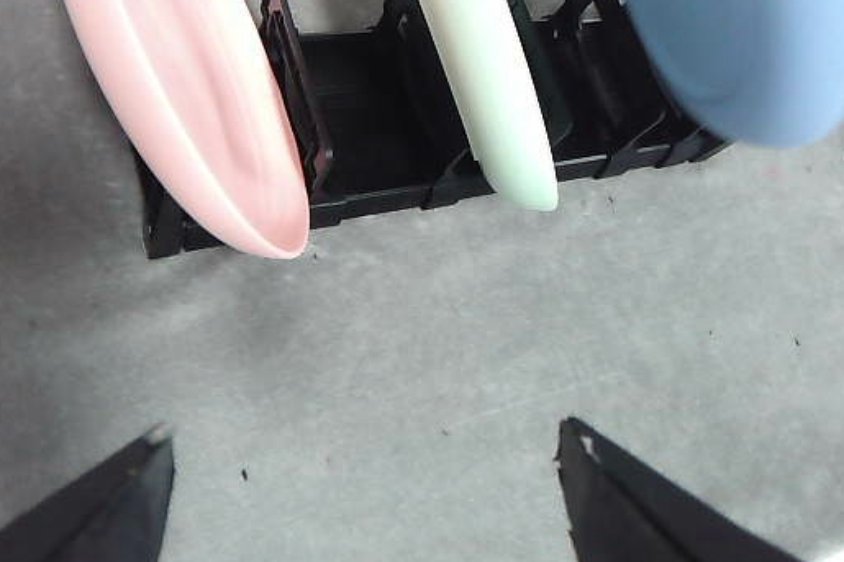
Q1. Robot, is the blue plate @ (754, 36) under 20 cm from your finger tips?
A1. no

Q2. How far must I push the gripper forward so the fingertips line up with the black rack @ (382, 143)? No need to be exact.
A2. 13 in along the approach axis.

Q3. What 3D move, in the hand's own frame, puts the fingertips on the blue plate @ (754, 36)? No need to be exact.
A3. It's 7 in right, 2 in up and 10 in forward.

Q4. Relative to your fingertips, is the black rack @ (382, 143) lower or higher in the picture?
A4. The black rack @ (382, 143) is higher in the picture.

